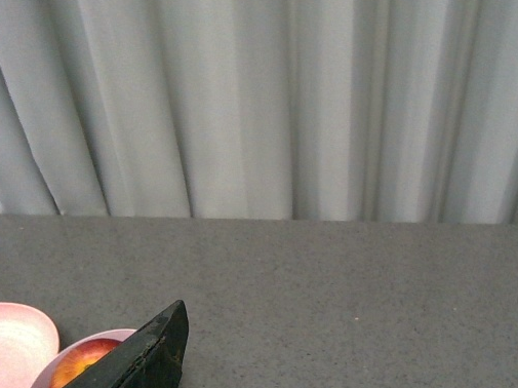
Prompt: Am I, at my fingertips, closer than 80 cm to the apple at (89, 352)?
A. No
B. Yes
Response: B.

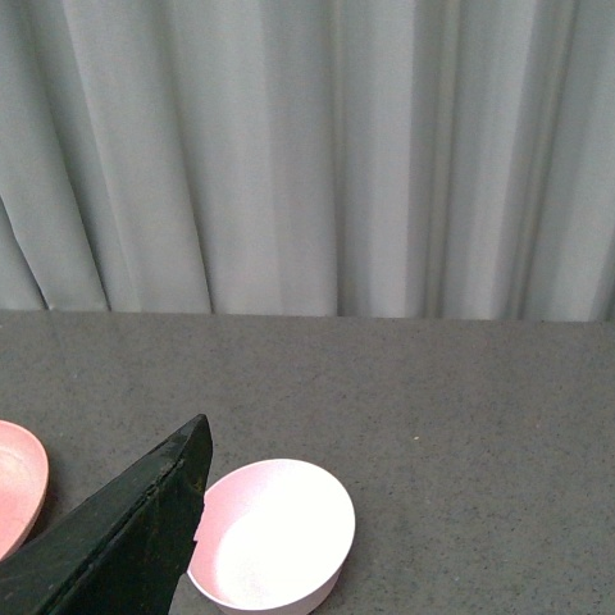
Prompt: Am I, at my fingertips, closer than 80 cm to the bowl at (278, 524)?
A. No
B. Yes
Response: B.

